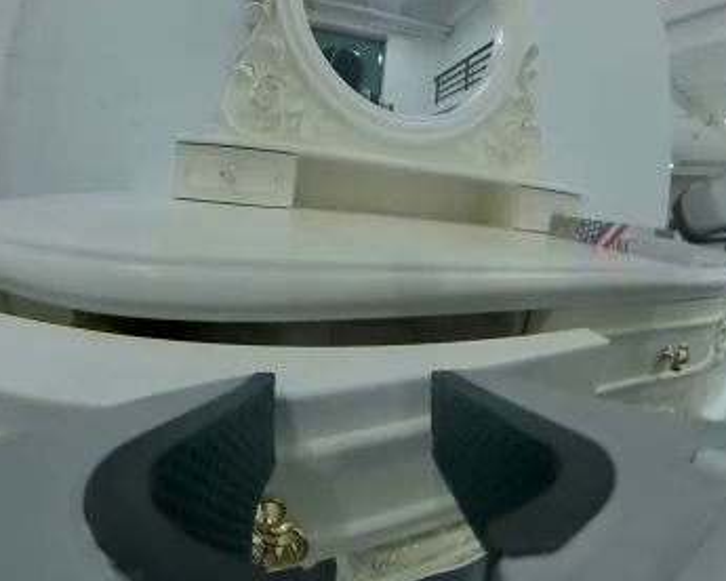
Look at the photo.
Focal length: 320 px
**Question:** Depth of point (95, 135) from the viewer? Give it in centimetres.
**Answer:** about 42.2 centimetres

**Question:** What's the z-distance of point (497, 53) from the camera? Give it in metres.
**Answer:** about 0.537 metres

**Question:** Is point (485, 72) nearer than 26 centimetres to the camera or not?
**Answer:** no

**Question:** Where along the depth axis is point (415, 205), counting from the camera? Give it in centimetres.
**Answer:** about 54.7 centimetres

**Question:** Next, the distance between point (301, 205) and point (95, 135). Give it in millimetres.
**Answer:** about 412 millimetres

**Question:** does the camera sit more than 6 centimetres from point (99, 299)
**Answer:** yes

